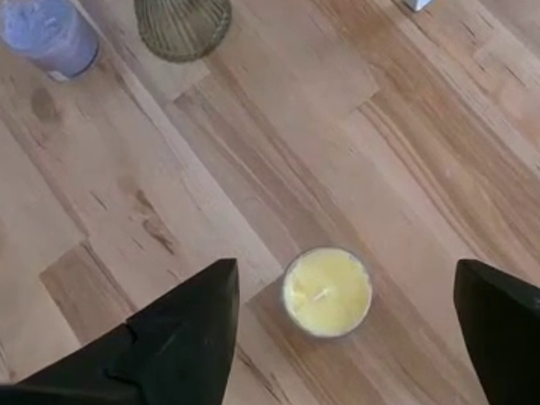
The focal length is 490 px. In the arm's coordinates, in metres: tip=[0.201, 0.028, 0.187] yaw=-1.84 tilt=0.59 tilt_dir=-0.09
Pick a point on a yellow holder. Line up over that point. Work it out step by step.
Yellow holder: pixel (326, 291)
Going straight down, the gripper lands at: (367, 295)
Offset right in the picture ~ -0.022 m
Offset up in the picture ~ 0.002 m
Picture right, in the arm's axes = (cos(yaw), sin(yaw)) = (cos(-1.84), sin(-1.84)) = (-0.266, -0.964)
Picture up, in the arm's axes = (-sin(yaw), cos(yaw)) = (0.964, -0.266)
Move = offset right * picture right + offset up * picture up = -0.022 * (-0.266, -0.964) + 0.002 * (0.964, -0.266) = (0.008, 0.021) m
Goal = tip + move = (0.201, 0.028) + (0.008, 0.021) = (0.209, 0.049) m
Distance to move = sqrt(0.008**2 + 0.021**2) = 0.022 m
Lined up already (within 0.02 m)? 0.022 >= 0.02, so no
